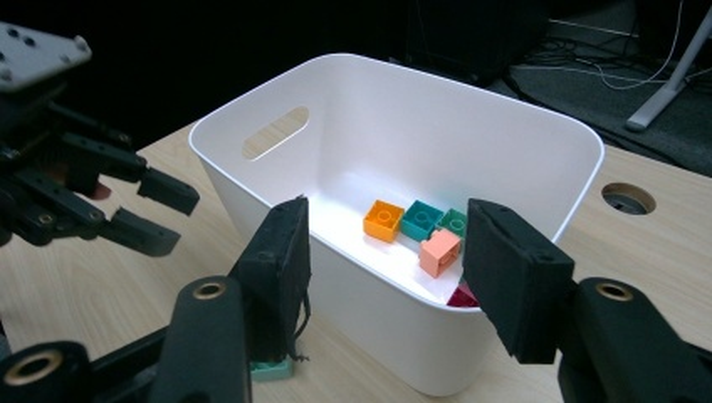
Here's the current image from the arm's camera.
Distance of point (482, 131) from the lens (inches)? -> 11.9
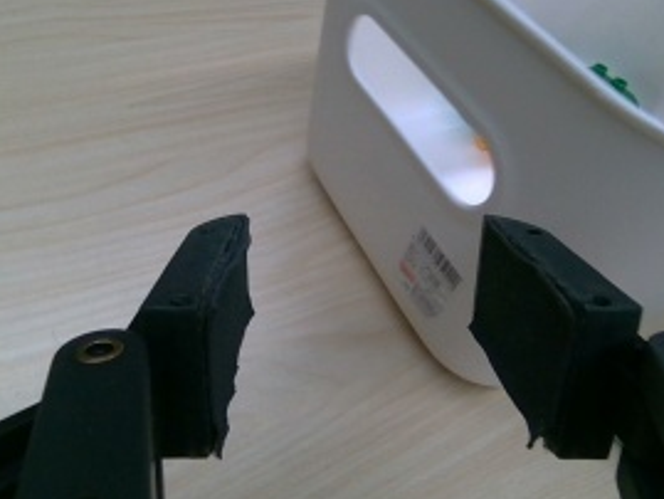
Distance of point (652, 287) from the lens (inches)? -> 5.8
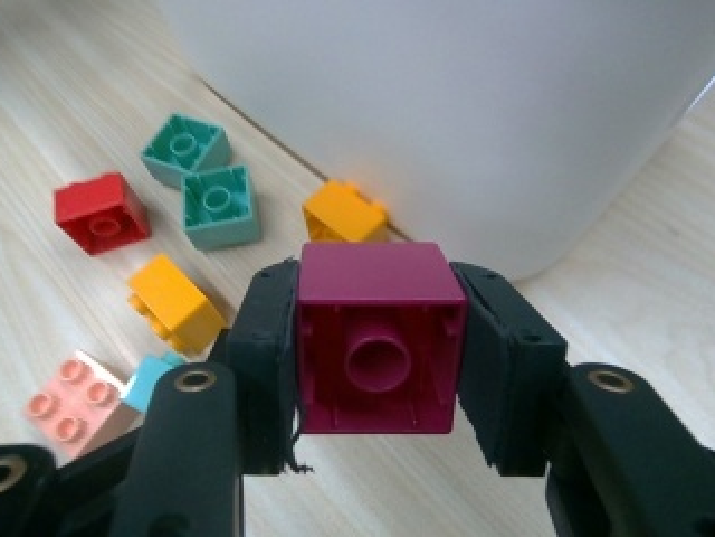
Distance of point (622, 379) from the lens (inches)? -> 2.8
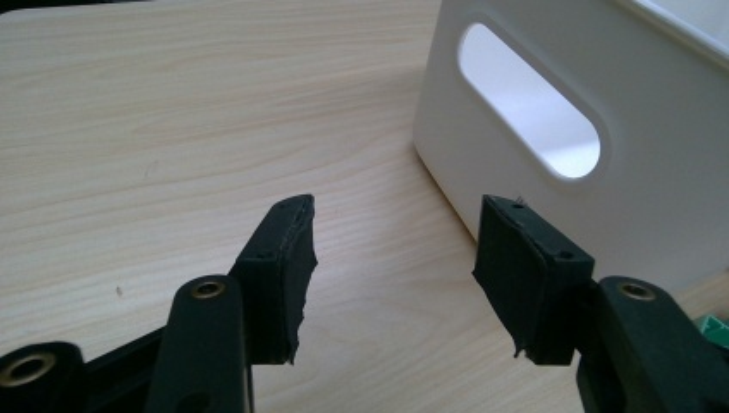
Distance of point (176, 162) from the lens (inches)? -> 9.4
